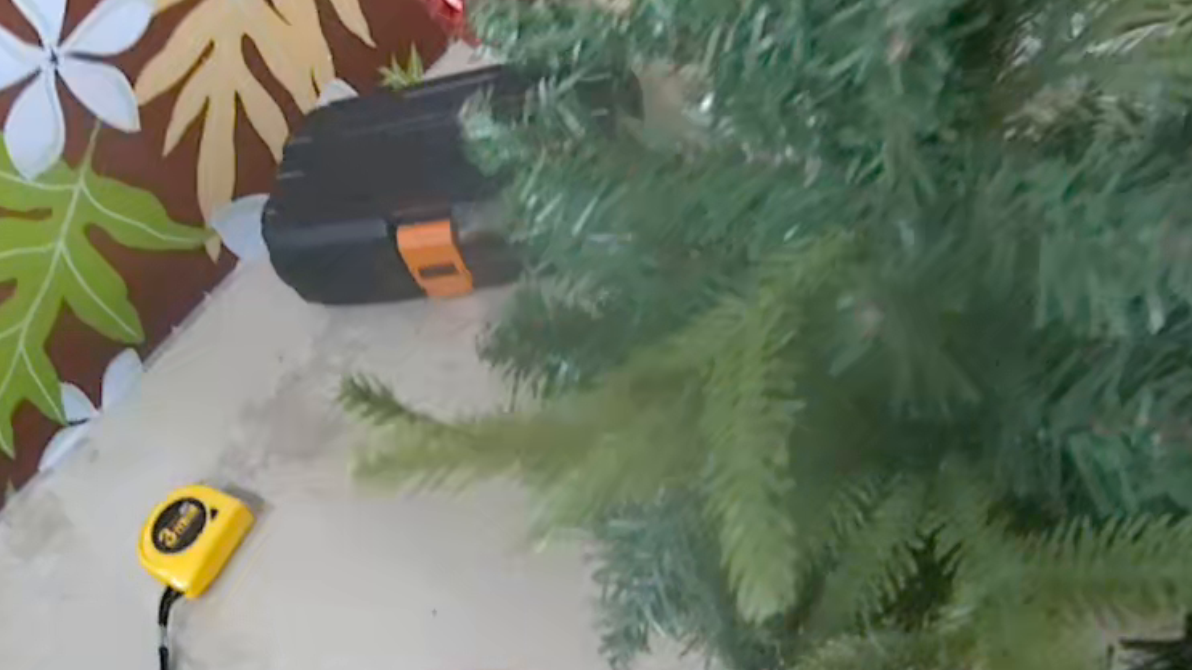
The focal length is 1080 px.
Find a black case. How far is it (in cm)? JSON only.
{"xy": [384, 203], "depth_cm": 67.5}
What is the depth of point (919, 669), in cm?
25.0
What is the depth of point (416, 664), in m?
0.549
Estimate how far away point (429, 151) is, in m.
0.692
